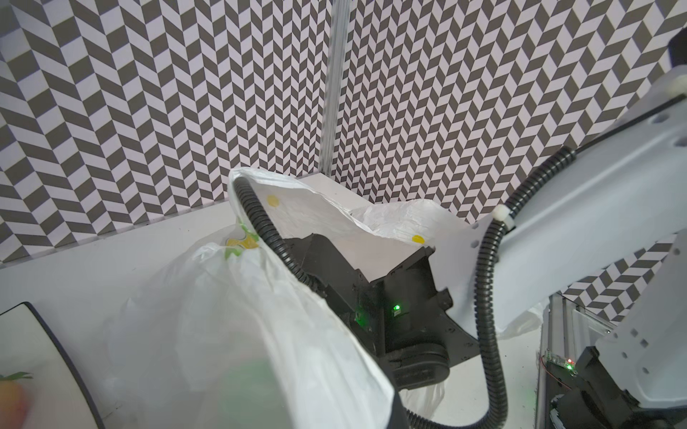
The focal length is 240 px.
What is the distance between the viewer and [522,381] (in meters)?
0.385

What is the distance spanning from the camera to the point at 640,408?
253 millimetres

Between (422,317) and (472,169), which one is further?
(472,169)

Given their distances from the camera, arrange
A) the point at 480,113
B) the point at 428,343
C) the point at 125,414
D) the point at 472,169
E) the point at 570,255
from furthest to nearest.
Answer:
the point at 472,169
the point at 480,113
the point at 125,414
the point at 428,343
the point at 570,255

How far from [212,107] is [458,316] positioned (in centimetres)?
56.0

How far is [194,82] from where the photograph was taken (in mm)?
432

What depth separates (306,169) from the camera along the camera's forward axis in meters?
0.762

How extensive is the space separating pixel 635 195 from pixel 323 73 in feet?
2.310

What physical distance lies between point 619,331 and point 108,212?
763mm

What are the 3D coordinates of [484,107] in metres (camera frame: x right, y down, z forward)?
(0.257, -0.258, 0.526)

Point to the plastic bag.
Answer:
[223, 315]

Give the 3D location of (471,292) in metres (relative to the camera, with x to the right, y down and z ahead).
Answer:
(0.062, 0.033, 0.144)

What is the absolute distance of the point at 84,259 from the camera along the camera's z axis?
371 mm

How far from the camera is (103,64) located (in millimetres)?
342

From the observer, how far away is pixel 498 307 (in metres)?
0.145

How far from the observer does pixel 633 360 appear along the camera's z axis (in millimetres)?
251

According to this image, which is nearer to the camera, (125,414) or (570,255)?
(570,255)

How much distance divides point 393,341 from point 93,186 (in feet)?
1.741
